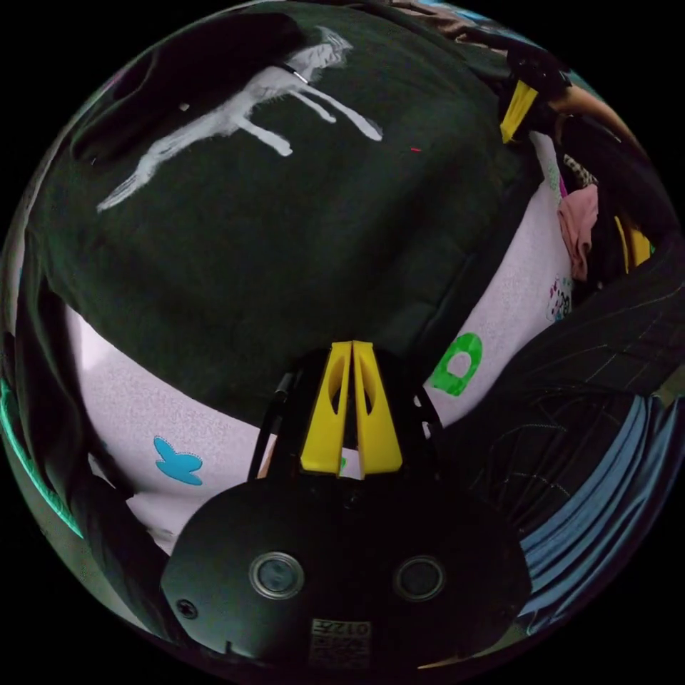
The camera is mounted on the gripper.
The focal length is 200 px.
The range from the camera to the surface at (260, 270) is 0.14 metres.
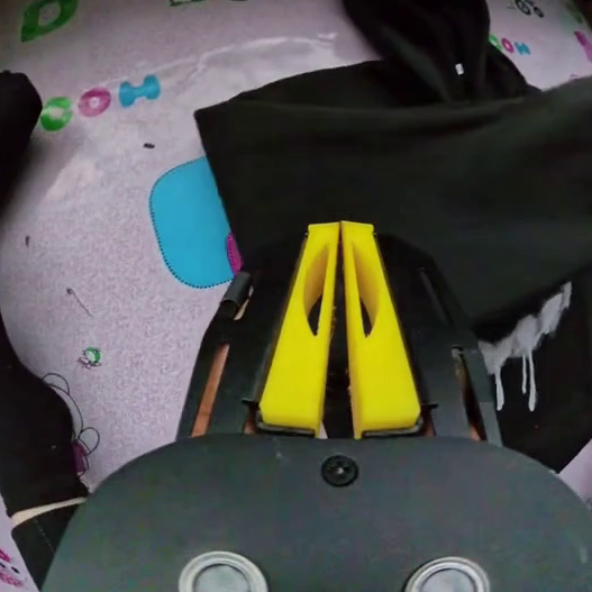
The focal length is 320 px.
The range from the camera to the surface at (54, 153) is 0.27 metres.
